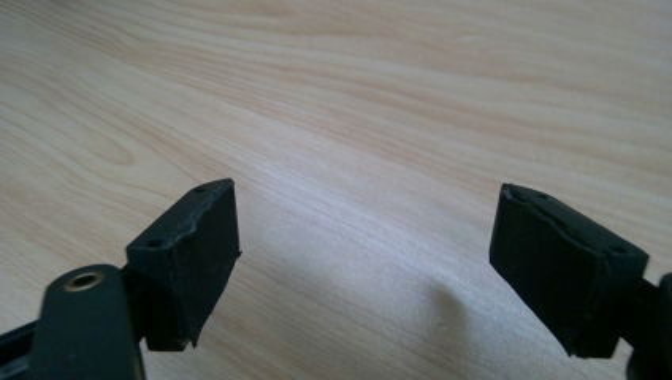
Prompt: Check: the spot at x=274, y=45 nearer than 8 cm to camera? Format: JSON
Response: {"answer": false}

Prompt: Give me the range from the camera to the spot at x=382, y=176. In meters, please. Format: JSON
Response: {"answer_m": 0.141}

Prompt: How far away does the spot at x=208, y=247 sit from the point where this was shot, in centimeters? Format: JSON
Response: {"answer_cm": 7.8}

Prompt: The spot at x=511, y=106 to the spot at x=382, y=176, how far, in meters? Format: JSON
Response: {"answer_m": 0.077}

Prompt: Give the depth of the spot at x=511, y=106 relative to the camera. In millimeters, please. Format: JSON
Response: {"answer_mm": 165}

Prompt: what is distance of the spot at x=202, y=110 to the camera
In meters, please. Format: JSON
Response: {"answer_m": 0.160}

